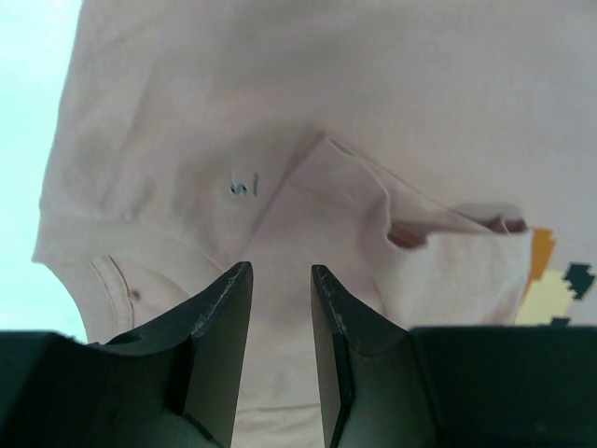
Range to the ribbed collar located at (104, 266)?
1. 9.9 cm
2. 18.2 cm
2
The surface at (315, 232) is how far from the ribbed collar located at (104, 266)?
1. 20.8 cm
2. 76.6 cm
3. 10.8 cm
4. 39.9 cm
3
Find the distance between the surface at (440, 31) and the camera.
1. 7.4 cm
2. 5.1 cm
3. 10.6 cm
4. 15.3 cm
4
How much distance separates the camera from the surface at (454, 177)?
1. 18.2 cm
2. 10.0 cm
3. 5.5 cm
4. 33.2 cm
1
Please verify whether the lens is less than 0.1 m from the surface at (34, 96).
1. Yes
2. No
2
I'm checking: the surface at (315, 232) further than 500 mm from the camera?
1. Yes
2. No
2
